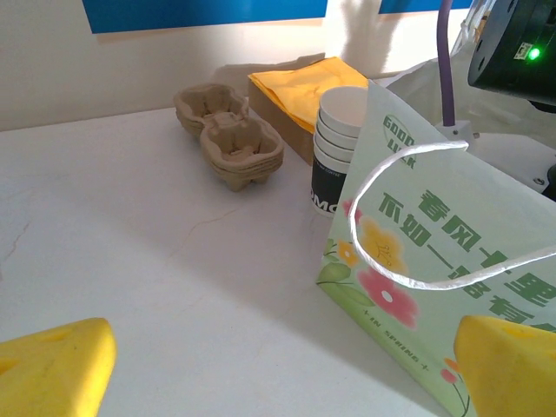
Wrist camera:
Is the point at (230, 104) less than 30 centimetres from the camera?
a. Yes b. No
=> b. No
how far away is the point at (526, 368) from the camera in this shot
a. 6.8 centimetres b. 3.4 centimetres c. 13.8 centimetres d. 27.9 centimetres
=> a. 6.8 centimetres
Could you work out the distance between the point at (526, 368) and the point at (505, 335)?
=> 0.9 centimetres
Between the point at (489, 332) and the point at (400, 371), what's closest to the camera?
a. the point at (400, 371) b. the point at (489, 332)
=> b. the point at (489, 332)
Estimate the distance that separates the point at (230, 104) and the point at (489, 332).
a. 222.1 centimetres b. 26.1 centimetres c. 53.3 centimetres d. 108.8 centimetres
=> c. 53.3 centimetres
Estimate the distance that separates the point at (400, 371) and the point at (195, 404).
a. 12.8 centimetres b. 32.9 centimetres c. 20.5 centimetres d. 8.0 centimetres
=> c. 20.5 centimetres
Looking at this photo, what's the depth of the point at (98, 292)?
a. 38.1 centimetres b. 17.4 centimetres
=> a. 38.1 centimetres
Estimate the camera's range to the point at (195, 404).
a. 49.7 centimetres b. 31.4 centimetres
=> b. 31.4 centimetres
